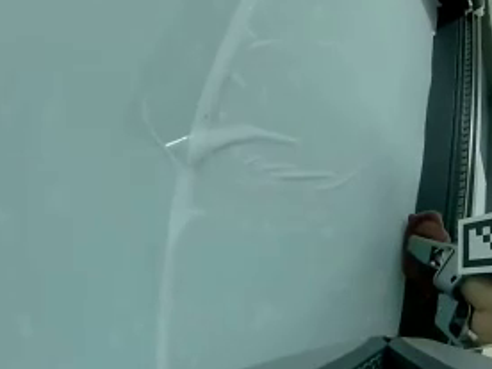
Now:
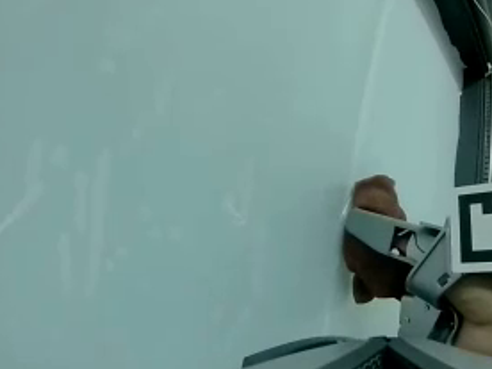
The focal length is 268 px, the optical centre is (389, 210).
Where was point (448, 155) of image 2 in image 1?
[416, 105]
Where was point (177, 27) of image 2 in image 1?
out of view
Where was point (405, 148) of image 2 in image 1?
[346, 68]
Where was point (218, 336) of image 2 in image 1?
out of view
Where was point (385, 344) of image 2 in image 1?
on the gripper
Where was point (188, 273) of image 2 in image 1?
out of view
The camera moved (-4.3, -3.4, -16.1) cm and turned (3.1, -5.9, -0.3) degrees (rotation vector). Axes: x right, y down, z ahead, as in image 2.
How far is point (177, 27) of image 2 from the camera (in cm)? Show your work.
In image 1: out of view, so can't triangulate
Depth: about 13.4 cm
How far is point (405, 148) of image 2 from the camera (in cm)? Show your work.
In image 1: (346, 68)
Lens distortion: too large to triangulate
Depth: about 43.3 cm
